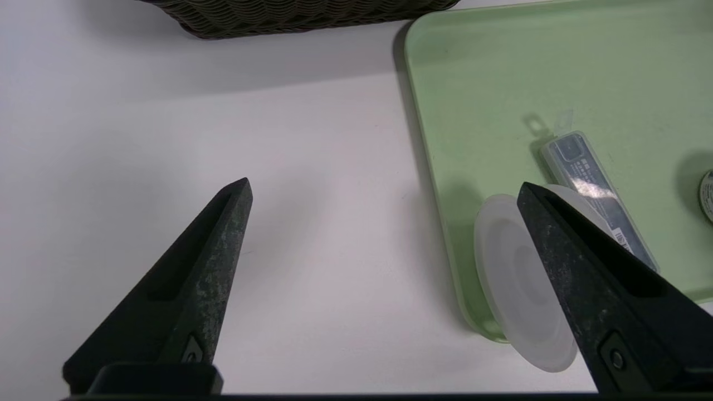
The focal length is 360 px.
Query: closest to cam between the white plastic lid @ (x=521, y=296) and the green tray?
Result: The white plastic lid.
